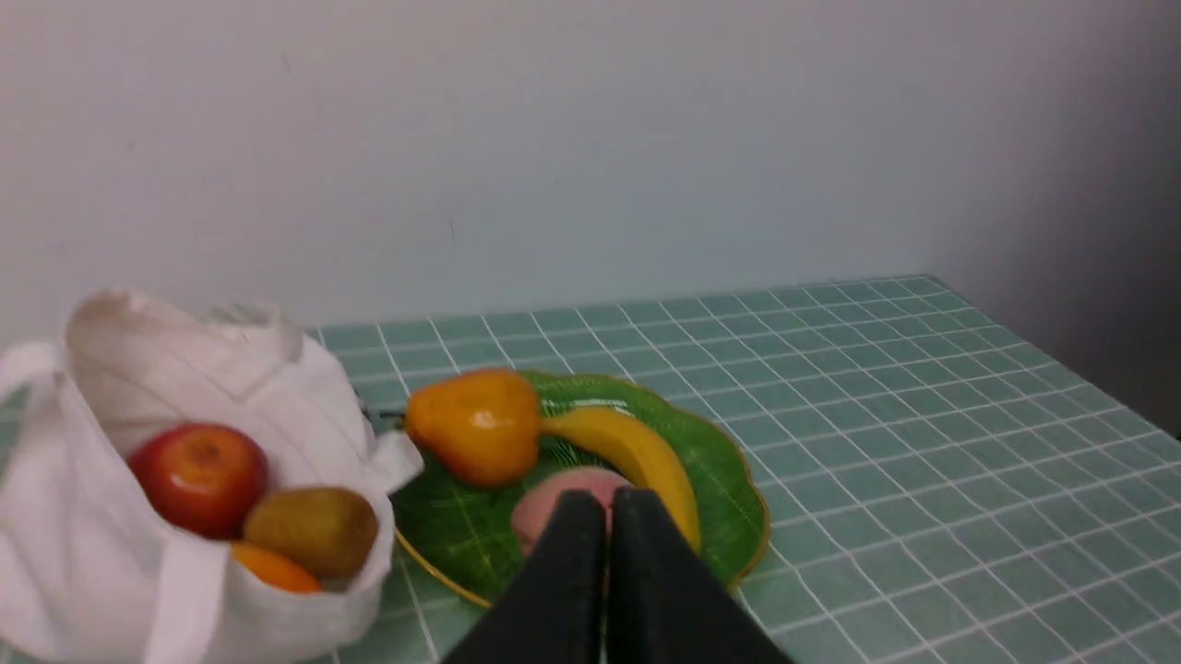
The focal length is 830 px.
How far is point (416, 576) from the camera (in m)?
0.482
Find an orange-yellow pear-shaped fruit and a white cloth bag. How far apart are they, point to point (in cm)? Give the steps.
Orange-yellow pear-shaped fruit: at (476, 426), depth ~ 50.9 cm
White cloth bag: at (174, 359), depth ~ 50.4 cm
Gap across the image ~ 18.5 cm
Depth gap = 50.9 - 50.4 = 0.5 cm
Total distance = sqrt(gap across the image**2 + depth gap**2) = sqrt(18.5**2 + 0.5**2) = 18.5 cm
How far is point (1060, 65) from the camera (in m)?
0.918
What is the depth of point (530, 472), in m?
0.573
